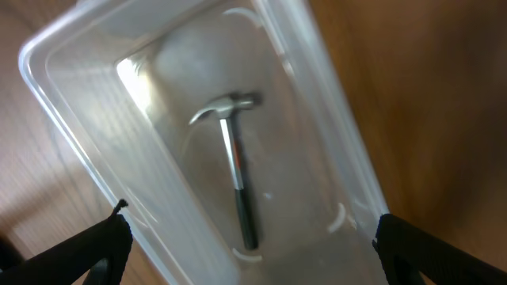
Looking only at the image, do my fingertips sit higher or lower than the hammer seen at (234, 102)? lower
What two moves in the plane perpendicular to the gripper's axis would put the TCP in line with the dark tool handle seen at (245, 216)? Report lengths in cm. 0.7 left / 13.5 down
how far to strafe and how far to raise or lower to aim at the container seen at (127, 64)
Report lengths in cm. 12.7 left / 3.4 up
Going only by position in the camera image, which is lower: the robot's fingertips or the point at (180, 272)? the point at (180, 272)
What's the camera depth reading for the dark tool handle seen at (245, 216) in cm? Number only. 30.2
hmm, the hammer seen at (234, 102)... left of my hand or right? left
